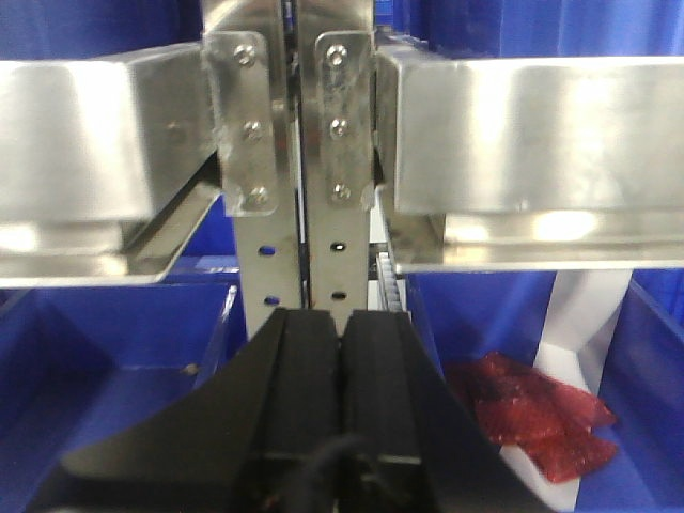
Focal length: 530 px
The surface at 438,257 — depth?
10.5 inches

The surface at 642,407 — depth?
32.1 inches

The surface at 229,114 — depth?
13.3 inches

